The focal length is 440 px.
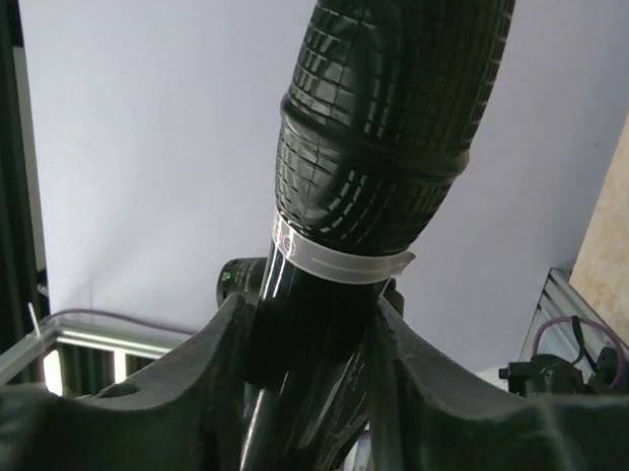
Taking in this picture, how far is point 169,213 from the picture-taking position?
78.1 centimetres

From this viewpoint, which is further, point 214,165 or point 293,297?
point 214,165

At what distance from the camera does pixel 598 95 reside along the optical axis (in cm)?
63.4

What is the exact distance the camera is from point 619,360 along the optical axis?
50.7 centimetres

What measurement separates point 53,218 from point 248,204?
37.2cm

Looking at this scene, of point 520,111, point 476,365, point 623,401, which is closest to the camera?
point 623,401

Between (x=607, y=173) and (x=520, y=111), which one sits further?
(x=520, y=111)

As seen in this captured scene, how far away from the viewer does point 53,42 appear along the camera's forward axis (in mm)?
701

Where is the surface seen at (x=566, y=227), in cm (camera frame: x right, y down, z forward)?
(41.4, -1.3, 70.6)

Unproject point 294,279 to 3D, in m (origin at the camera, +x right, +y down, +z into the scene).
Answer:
(-0.005, 0.011, 0.114)

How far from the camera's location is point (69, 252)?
836mm

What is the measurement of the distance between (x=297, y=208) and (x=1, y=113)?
2.362 m

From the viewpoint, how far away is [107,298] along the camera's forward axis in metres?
0.861

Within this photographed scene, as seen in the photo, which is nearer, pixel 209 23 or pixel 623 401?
pixel 623 401

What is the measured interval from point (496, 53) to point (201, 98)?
67.4 cm

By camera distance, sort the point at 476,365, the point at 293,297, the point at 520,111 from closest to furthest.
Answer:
the point at 293,297 → the point at 520,111 → the point at 476,365

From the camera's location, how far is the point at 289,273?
115 millimetres

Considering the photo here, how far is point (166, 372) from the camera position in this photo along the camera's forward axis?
3.16 inches

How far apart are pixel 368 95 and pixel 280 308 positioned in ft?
0.197

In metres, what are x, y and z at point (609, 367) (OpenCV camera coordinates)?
(0.361, 0.162, 0.521)

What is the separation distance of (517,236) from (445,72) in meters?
0.708

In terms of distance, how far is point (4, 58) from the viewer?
1.932 m

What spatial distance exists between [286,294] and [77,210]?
80.7 cm
